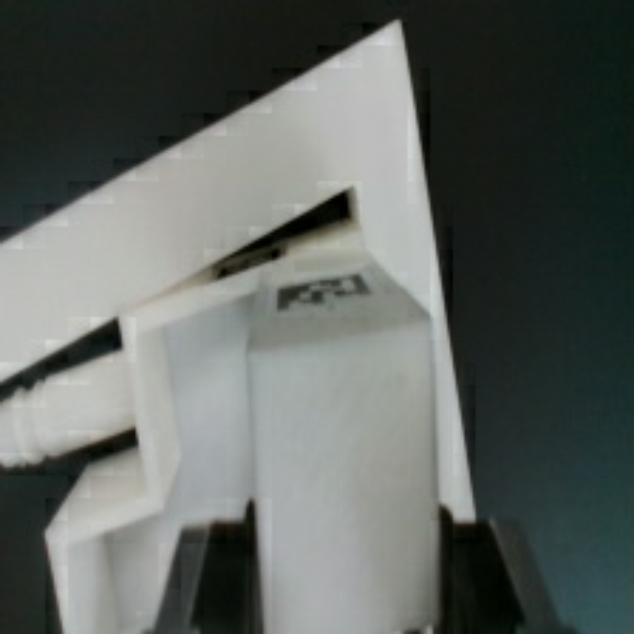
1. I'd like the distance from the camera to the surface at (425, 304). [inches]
5.2 in
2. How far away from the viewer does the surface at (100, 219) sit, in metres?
0.125 m
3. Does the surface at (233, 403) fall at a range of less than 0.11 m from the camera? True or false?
false
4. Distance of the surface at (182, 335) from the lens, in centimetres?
15.7 cm
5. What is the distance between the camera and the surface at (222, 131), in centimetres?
12.4 cm
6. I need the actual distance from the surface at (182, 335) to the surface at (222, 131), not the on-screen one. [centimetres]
5.1 cm
